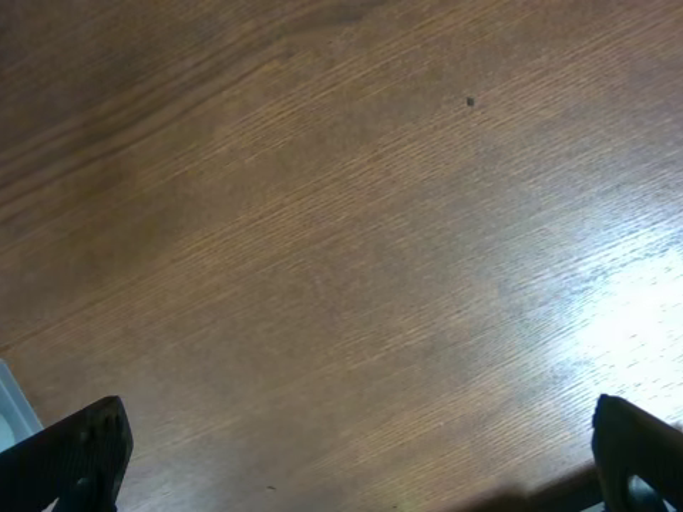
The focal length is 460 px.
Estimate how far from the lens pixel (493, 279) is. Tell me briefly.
From the viewpoint of this photo, pixel (493, 279) is 10.9 inches away.
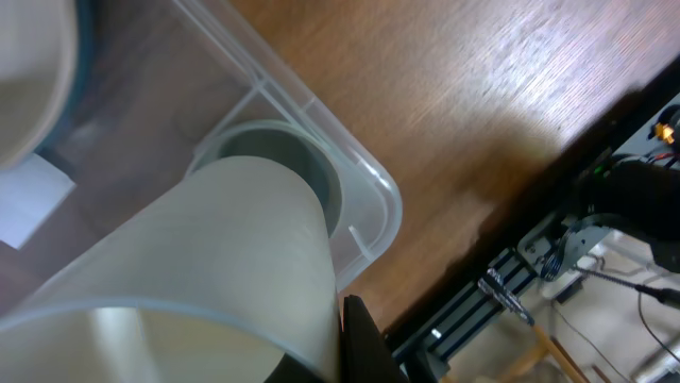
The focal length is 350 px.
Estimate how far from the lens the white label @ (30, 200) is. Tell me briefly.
From the viewpoint of this photo, the white label @ (30, 200) is 9.9 inches away.
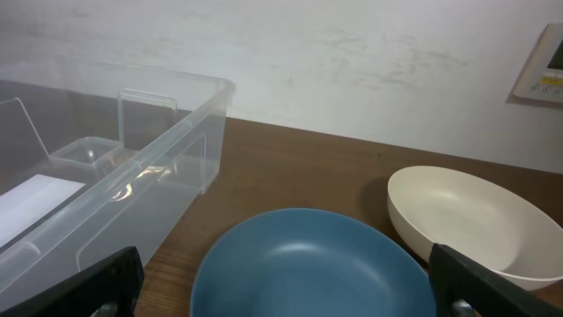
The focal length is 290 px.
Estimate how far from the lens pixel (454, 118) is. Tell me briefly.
From the viewpoint of this photo, pixel (454, 118) is 21.8 inches away.
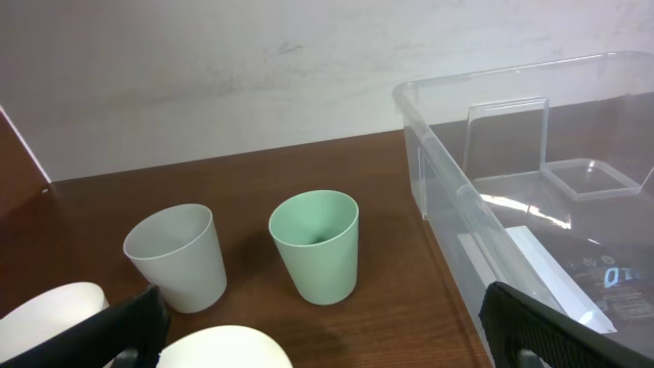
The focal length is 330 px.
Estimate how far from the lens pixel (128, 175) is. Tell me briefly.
From the viewpoint of this photo, pixel (128, 175) is 25.0 inches away.
